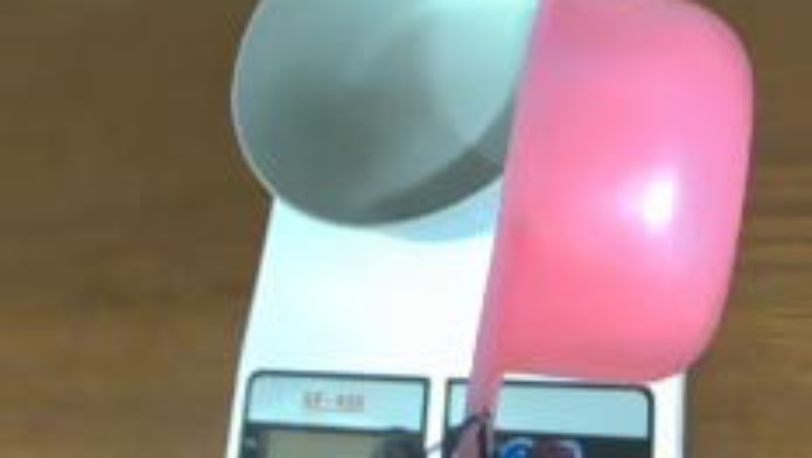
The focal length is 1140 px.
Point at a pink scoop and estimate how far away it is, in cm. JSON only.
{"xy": [631, 187], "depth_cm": 10.6}
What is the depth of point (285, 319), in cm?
39.6
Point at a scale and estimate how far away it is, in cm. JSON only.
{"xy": [302, 452], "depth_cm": 37.6}
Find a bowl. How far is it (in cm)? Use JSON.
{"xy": [383, 57], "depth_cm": 40.9}
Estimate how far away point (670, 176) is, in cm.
10.7
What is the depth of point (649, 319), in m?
0.108
